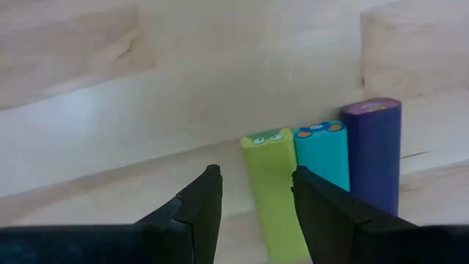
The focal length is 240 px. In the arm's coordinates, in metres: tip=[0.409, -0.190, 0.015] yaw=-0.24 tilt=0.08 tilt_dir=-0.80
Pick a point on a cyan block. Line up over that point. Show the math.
Cyan block: at (322, 153)
Where the gripper would land: (257, 171)
Error right in the picture ≈ 0.031 m
Error up in the picture ≈ 0.009 m
Picture right, in the arm's axes = (cos(yaw), sin(yaw)) = (cos(-0.24), sin(-0.24)) = (0.971, -0.238)
Picture up, in the arm's axes = (-sin(yaw), cos(yaw)) = (0.238, 0.971)
Move = error right × picture right + error up × picture up = 0.031 × (0.971, -0.238) + 0.009 × (0.238, 0.971) = (0.032, 0.001) m
New position = tip + move = (0.409, -0.190) + (0.032, 0.001) = (0.441, -0.189) m
Length of the move = √(0.032² + 0.001²) = 0.032 m
Lined up already (within 0.02 m)? 0.032 ≥ 0.02, so no
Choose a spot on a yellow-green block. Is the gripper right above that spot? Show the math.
Yellow-green block: at (272, 191)
Where the gripper would land: (257, 171)
Error right in the picture ≈ 0.008 m
Error up in the picture ≈ -0.011 m
Picture right, in the arm's axes = (cos(yaw), sin(yaw)) = (cos(-0.24), sin(-0.24)) = (0.971, -0.238)
Picture up, in the arm's axes = (-sin(yaw), cos(yaw)) = (0.238, 0.971)
Move = error right × picture right + error up × picture up = 0.008 × (0.971, -0.238) + (-0.011) × (0.238, 0.971) = (0.005, -0.013) m
New position = tip + move = (0.409, -0.190) + (0.005, -0.013) = (0.414, -0.203) m
Length of the move = √(0.005² + (-0.013)²) = 0.014 m
Lined up (within 0.02 m)? 0.014 < 0.02, so yes
